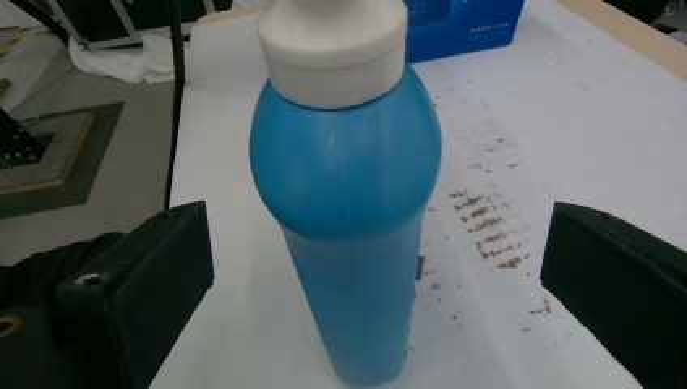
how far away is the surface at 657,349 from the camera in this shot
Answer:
about 6.4 centimeters
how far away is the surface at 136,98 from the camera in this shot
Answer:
about 156.8 centimeters
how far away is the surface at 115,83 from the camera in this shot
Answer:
about 165.9 centimeters
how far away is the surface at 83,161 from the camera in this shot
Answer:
about 132.5 centimeters
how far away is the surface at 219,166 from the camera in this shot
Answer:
about 31.8 centimeters
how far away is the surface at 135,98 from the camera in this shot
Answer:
about 156.9 centimeters
